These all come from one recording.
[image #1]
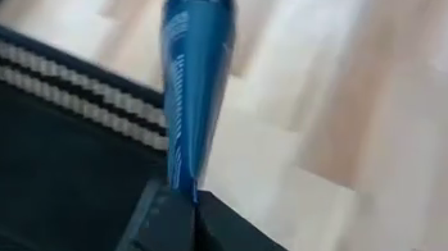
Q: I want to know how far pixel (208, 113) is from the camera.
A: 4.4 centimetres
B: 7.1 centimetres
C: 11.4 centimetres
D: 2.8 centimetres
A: C
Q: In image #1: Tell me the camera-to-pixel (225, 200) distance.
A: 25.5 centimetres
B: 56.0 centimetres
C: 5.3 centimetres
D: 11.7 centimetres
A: A
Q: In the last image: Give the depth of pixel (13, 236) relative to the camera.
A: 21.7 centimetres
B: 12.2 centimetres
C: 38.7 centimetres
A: A
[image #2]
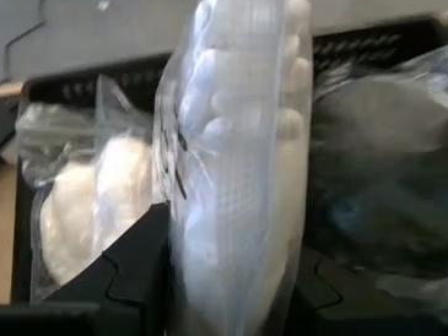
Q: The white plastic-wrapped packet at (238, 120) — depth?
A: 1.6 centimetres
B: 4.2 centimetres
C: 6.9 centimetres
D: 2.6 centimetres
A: C
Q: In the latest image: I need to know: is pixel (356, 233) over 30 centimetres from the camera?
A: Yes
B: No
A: B
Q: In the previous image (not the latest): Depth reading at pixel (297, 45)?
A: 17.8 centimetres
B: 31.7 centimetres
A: B
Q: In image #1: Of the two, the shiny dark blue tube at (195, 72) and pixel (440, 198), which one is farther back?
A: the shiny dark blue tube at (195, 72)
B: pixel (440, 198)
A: B
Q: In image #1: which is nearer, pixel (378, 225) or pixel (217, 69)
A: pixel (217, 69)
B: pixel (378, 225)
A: A
